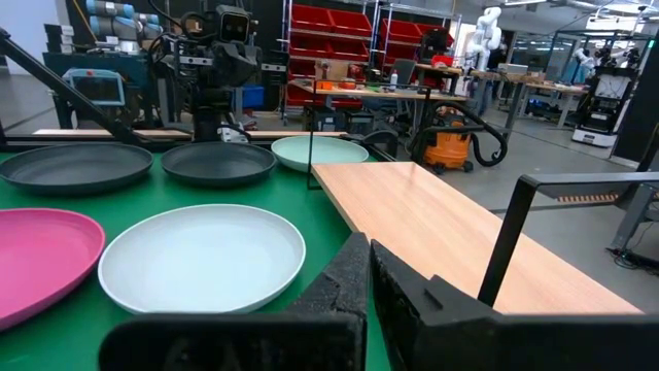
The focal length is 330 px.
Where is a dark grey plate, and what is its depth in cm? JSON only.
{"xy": [213, 164], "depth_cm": 57.4}
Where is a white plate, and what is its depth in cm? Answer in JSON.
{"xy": [209, 258], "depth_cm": 34.2}
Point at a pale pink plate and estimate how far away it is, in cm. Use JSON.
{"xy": [51, 238], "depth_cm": 33.7}
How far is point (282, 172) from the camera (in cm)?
59.2
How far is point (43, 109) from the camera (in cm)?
320.5
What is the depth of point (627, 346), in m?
0.034
